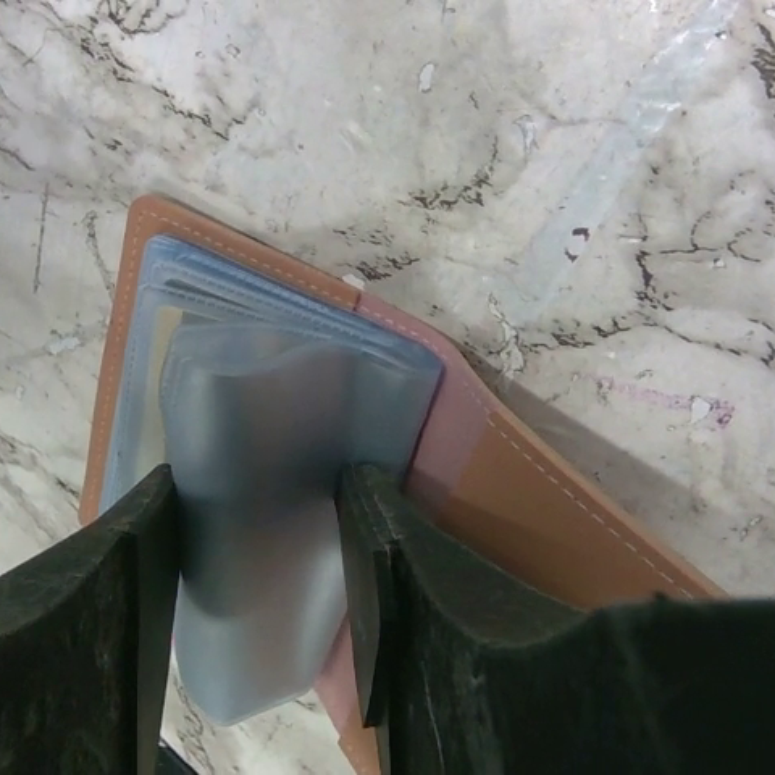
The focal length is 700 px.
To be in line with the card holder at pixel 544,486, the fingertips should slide 5 cm right.
